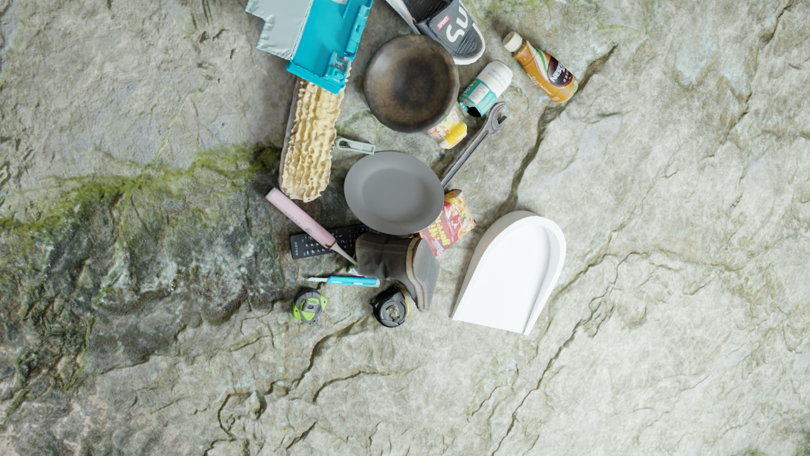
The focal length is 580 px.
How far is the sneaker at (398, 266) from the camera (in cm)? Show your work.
Opposite edges: (357, 238), (435, 287)
Actual size parallel to the image plane: about 16.8 cm
Size in the image = sqrt((435 - 357)^2 + (287 - 238)^2) = 92 px
Distance from the camera = focal length * actual size / size in the image = 580 * 16.8 / 92 = 105.9 cm
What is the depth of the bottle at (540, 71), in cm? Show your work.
Opposite edges: (508, 33), (571, 96)
Actual size parallel to the image plane: about 16.7 cm
Size in the image = sqrt((571 - 508)^2 + (96 - 33)^2) = 89 px
Distance from the camera = focal length * actual size / size in the image = 580 * 16.7 / 89 = 108.8 cm
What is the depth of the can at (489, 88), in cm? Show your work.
Opposite edges: (506, 65), (466, 112)
Actual size parallel to the image plane: about 11.3 cm
Size in the image = sqrt((506 - 466)^2 + (112 - 65)^2) = 62 px
Distance from the camera = focal length * actual size / size in the image = 580 * 11.3 / 62 = 105.7 cm
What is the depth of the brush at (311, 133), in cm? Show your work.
Opposite edges: (319, 87), (298, 200)
Actual size parallel to the image plane: about 19.5 cm
Size in the image = sqrt((319 - 298)^2 + (200 - 87)^2) = 115 px
Distance from the camera = focal length * actual size / size in the image = 580 * 19.5 / 115 = 98.3 cm
